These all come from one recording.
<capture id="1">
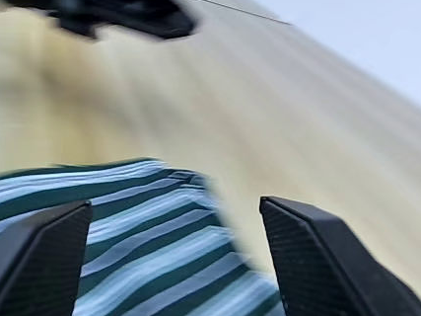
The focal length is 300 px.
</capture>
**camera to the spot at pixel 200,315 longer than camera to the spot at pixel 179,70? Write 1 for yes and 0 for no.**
0

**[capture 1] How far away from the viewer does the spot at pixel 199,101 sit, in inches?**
The estimated depth of the spot at pixel 199,101 from the camera is 14.2 inches.

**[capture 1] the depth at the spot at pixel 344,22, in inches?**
The spot at pixel 344,22 appears at a camera distance of 26.3 inches.

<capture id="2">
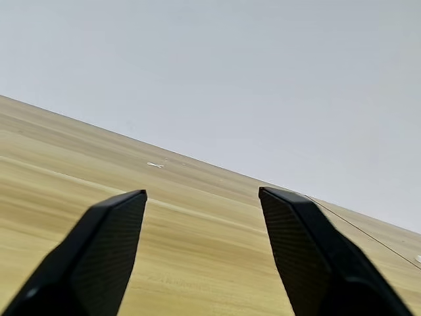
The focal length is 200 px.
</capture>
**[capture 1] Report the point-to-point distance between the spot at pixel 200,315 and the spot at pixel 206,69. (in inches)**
The actual distance between the spot at pixel 200,315 and the spot at pixel 206,69 is close to 13.5 inches.

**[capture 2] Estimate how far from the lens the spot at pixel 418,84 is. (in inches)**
Seen from the camera, the spot at pixel 418,84 lies at a depth of 20.9 inches.

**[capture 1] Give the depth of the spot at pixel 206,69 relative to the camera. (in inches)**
The estimated depth of the spot at pixel 206,69 from the camera is 17.0 inches.

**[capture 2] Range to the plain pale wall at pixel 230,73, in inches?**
From where the picture was taken, the plain pale wall at pixel 230,73 is about 20.6 inches away.

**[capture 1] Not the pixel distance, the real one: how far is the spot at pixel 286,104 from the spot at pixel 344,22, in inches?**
The estimated distance from the spot at pixel 344,22 to the spot at pixel 286,104 is 14.3 inches.

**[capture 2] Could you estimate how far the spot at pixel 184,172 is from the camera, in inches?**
The camera is separated from the spot at pixel 184,172 by 19.3 inches.

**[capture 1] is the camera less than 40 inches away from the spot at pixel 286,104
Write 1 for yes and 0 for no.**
1

